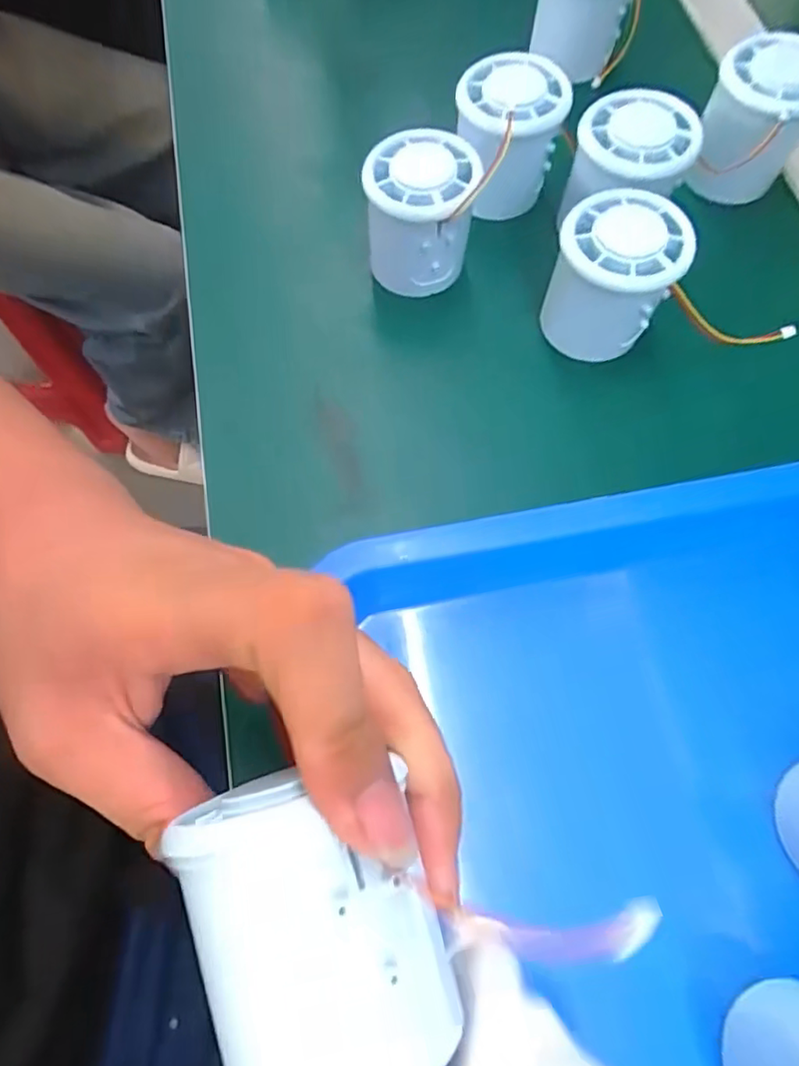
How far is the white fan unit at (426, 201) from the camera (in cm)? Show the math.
Edge pixels: (421, 128), (421, 298)
Real span ~ 8.8 cm
Span in pixels = 298 - 128 = 170 px
Focal length ~ 610 px
Distance from the camera = focal length * real span / span in pixels = 610 * 8.8 / 170 = 31.6 cm
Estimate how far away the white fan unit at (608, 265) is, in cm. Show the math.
Edge pixels: (610, 189), (610, 361)
Real span ~ 8.4 cm
Span in pixels = 361 - 189 = 172 px
Distance from the camera = focal length * real span / span in pixels = 610 * 8.4 / 172 = 29.8 cm
